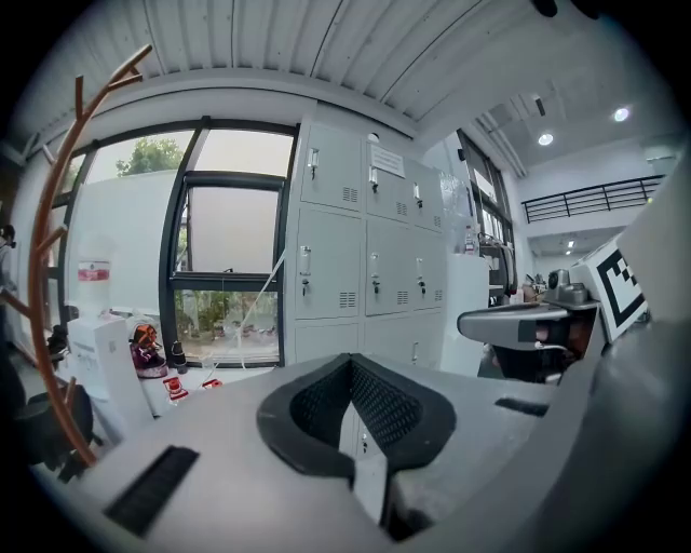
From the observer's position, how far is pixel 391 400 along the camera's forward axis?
6.6 cm

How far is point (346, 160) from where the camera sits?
2.175ft

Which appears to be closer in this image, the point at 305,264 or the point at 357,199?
the point at 305,264

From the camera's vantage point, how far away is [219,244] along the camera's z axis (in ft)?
3.722

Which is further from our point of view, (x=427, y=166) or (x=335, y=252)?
(x=427, y=166)

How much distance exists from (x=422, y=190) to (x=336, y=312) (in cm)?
84.5

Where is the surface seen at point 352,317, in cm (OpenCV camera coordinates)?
(2.3, 17.7, 66.1)

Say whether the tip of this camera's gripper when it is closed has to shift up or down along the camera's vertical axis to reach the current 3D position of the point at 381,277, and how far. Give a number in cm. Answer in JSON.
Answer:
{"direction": "up", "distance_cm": 4.1}

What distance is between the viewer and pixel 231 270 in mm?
1183

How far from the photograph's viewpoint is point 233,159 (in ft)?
3.575

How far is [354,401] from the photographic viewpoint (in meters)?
0.094

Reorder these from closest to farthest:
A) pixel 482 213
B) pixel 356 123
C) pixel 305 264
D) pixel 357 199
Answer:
pixel 305 264 < pixel 357 199 < pixel 356 123 < pixel 482 213

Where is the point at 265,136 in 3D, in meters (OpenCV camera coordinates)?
(-0.784, -1.322, 1.188)

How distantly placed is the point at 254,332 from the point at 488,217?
180.41 inches

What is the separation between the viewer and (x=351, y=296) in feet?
2.163

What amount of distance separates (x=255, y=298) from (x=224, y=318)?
31.9 centimetres

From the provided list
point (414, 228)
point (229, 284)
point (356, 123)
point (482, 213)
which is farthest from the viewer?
point (482, 213)

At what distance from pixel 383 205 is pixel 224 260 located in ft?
4.194

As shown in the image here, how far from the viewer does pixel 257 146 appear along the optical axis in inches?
45.93

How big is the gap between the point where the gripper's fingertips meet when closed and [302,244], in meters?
0.532

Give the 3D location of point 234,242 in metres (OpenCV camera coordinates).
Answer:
(-0.922, -0.263, 1.176)

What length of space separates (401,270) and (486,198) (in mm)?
3950

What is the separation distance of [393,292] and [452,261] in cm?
51.5

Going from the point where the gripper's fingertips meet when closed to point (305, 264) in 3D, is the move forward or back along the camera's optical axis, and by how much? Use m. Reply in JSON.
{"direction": "forward", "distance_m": 0.479}

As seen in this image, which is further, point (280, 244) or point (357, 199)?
point (280, 244)

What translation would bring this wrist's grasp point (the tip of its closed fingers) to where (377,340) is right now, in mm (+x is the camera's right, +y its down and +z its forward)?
(131, 251, 598)

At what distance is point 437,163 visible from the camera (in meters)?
1.653
